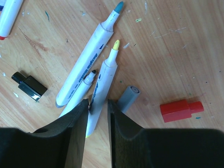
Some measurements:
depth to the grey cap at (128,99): 13.7 centimetres
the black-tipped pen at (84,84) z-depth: 13.6 centimetres
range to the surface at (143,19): 10.9 centimetres
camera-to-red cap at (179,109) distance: 13.4 centimetres
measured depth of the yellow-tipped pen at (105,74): 12.7 centimetres
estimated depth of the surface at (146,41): 11.7 centimetres
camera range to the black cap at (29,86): 14.0 centimetres
